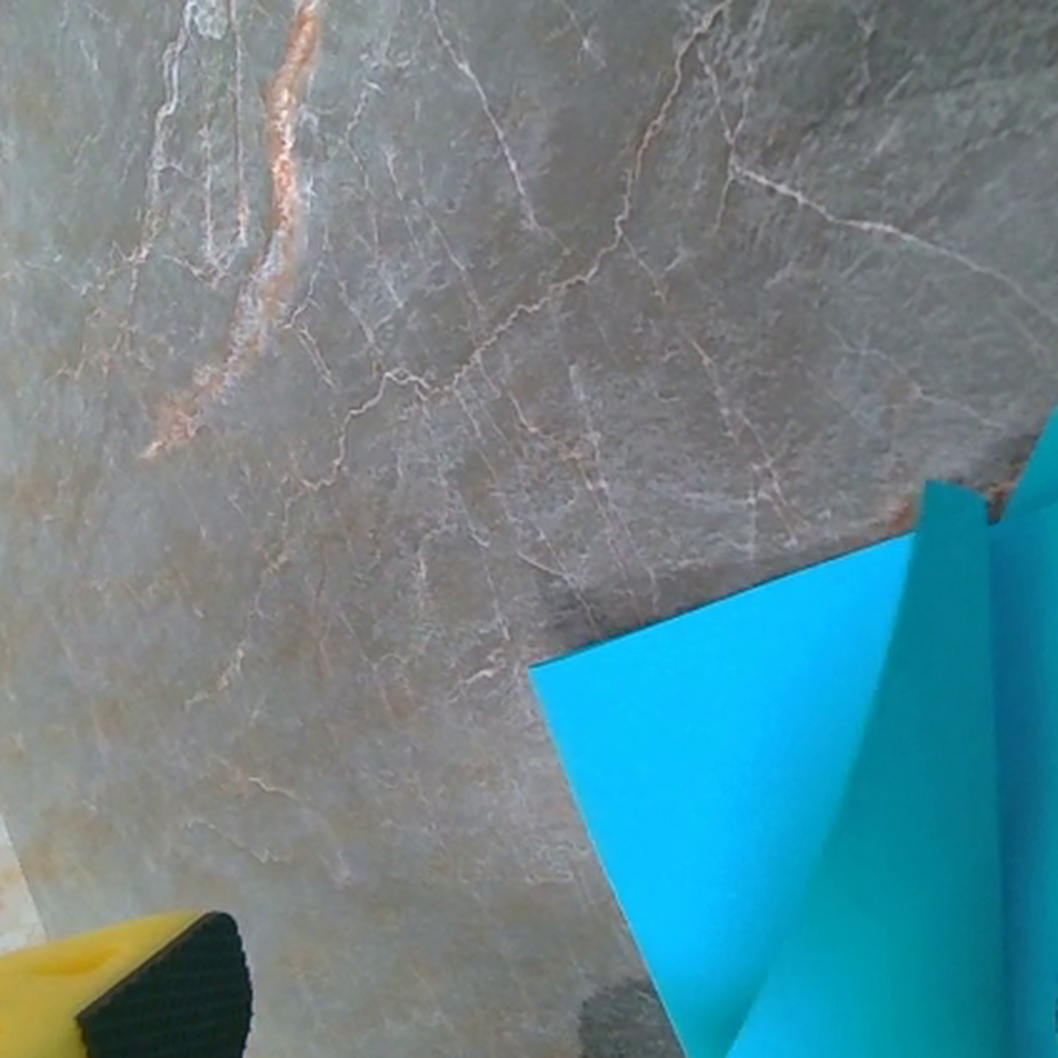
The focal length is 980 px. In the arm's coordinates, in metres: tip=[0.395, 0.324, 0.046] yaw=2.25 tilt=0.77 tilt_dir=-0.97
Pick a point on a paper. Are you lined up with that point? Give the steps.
Paper: at (899, 826)
Going straight down, the gripper lands at: (814, 844)
Offset right in the picture ~ 0.016 m
Offset up in the picture ~ 0.017 m
Picture right, in the arm's axes = (cos(yaw), sin(yaw)) = (cos(2.25), sin(2.25)) = (-0.628, 0.778)
Picture up, in the arm's axes = (-sin(yaw), cos(yaw)) = (-0.778, -0.628)
Move = offset right * picture right + offset up * picture up = 0.016 * (-0.628, 0.778) + 0.017 * (-0.778, -0.628) = (-0.023, 0.002) m
Goal = tip + move = (0.395, 0.324) + (-0.023, 0.002) = (0.372, 0.326) m
Distance to move = sqrt((-0.023)**2 + 0.002**2) = 0.023 m
Lined up (within 0.02 m)? 0.023 >= 0.02, so no
